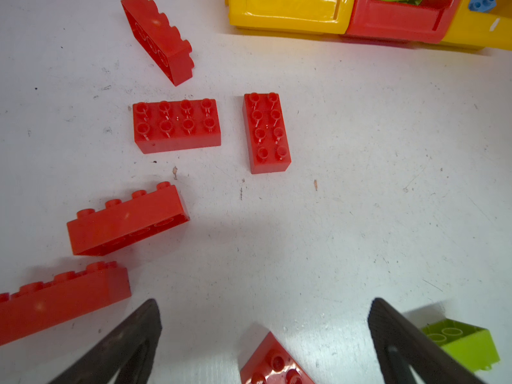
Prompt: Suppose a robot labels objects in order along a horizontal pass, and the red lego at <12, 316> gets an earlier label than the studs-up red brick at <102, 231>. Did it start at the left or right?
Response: left

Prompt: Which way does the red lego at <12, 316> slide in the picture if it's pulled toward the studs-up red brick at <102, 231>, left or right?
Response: right

